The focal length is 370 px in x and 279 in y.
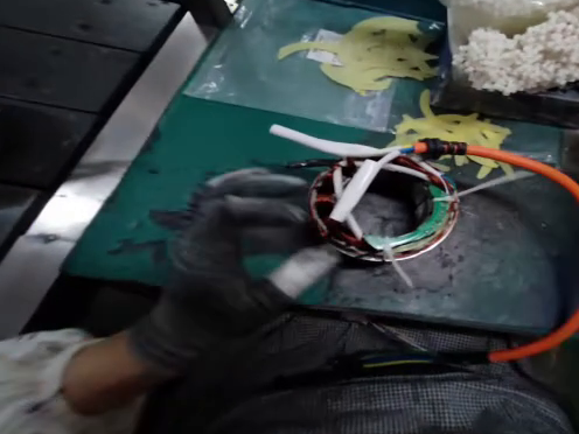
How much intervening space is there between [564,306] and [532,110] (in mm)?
271

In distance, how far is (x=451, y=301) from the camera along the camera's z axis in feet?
1.030

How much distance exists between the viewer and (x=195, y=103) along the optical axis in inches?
15.39

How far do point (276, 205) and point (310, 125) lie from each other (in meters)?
0.198

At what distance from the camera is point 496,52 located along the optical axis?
241mm

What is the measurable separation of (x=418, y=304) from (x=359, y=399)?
0.134 m

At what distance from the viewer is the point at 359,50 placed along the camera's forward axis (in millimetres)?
393

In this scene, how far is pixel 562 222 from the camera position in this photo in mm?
318

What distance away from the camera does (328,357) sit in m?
0.455

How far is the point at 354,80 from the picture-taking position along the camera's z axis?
0.382 metres

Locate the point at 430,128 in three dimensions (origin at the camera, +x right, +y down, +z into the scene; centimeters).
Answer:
(14.6, -12.4, 35.6)

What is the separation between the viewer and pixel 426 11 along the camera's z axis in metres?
0.383

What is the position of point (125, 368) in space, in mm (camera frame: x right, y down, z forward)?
(-84, 110, 258)

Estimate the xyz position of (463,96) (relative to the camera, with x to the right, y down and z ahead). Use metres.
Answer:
(0.177, -0.169, 0.337)

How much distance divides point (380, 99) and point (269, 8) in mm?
199

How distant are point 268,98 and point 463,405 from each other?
439mm

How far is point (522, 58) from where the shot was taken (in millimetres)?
238
